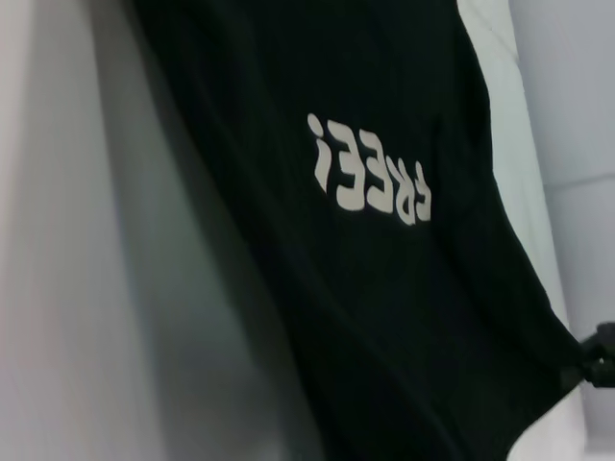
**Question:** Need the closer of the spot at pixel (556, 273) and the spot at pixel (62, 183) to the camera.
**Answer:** The spot at pixel (62, 183)

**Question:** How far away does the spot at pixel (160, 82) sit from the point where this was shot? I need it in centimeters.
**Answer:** 22.4 cm

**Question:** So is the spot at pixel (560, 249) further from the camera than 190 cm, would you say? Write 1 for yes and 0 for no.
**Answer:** 0

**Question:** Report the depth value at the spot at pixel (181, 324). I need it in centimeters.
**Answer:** 21.1 cm

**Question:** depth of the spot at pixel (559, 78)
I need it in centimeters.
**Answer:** 85.9 cm

